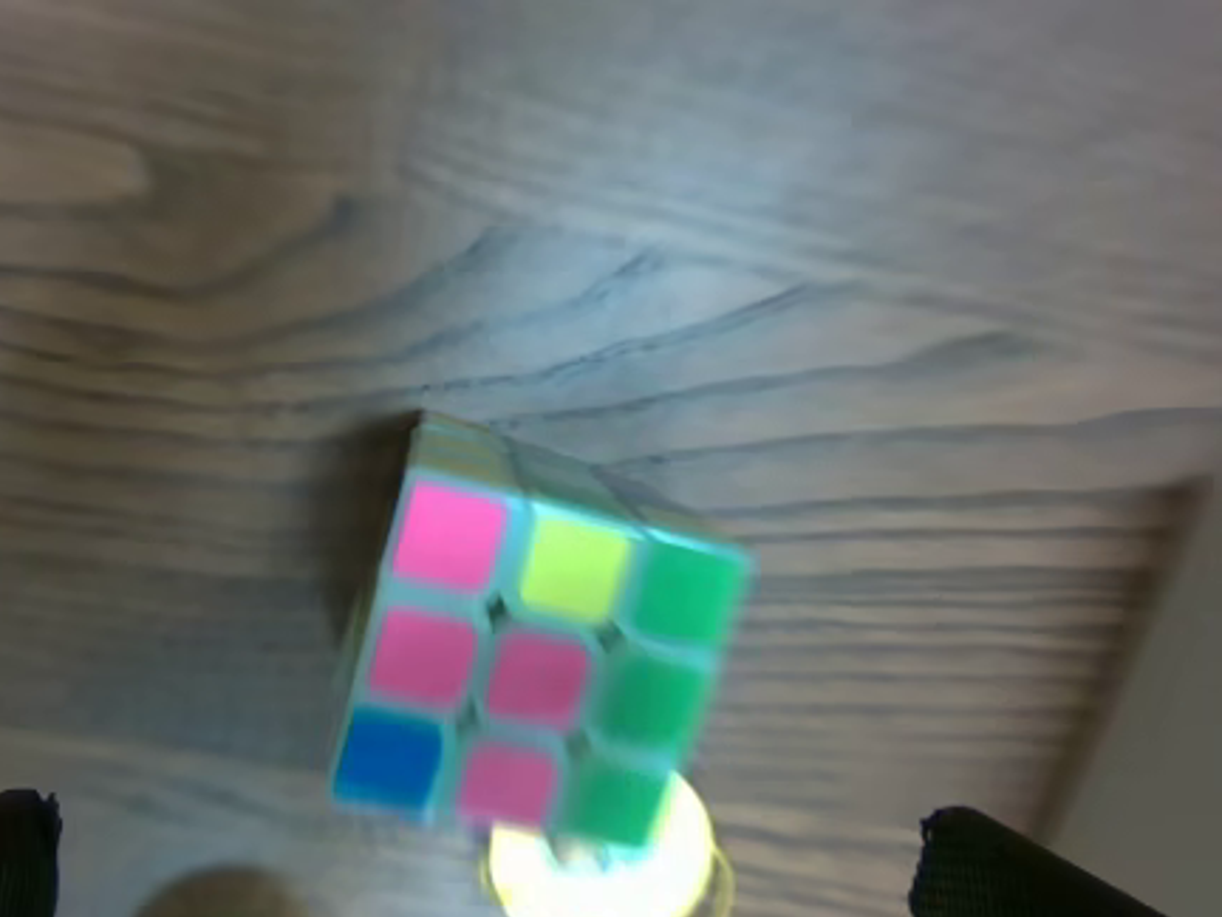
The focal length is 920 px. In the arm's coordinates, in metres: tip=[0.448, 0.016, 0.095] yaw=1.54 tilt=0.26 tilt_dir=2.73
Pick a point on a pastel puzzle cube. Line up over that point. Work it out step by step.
Pastel puzzle cube: at (550, 609)
Spot straight below the gripper: (457, 664)
Offset right in the picture ≈ 0.015 m
Offset up in the picture ≈ 0.008 m
Picture right, in the arm's axes = (cos(yaw), sin(yaw)) = (cos(1.54), sin(1.54)) = (0.031, 1.000)
Picture up, in the arm's axes = (-sin(yaw), cos(yaw)) = (-1.000, 0.031)
Move = offset right × picture right + offset up × picture up = 0.015 × (0.031, 1.000) + 0.008 × (-1.000, 0.031) = (-0.008, 0.015) m
Target = tip + move = (0.448, 0.016) + (-0.008, 0.015) = (0.440, 0.031) m
Length of the move = √((-0.008)² + 0.015²) = 0.017 m
Already lined up (within 0.02 m)? 0.017 < 0.02, so yes
